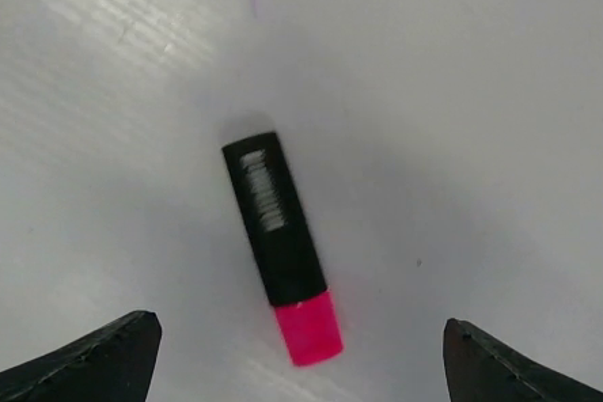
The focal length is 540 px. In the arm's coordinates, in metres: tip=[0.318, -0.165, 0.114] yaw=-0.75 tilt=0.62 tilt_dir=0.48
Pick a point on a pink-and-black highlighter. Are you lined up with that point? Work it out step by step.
Pink-and-black highlighter: pixel (284, 253)
Spot straight below the gripper: (260, 252)
Gap right in the image: about 0.010 m
Gap up in the image: about 0.000 m
Image right, in the arm's axes = (cos(yaw), sin(yaw)) = (cos(-0.75), sin(-0.75)) = (0.732, -0.682)
Image up, in the arm's axes = (-sin(yaw), cos(yaw)) = (0.682, 0.732)
Move = gap right * image right + gap up * image up = 0.010 * (0.732, -0.682) + 0.000 * (0.682, 0.732) = (0.007, -0.007) m
Goal = tip + move = (0.318, -0.165) + (0.007, -0.007) = (0.325, -0.172) m
Distance to move = sqrt(0.007^2 + (-0.007)^2) = 0.010 m
Lined up (within 0.02 m)? 0.010 < 0.02, so yes
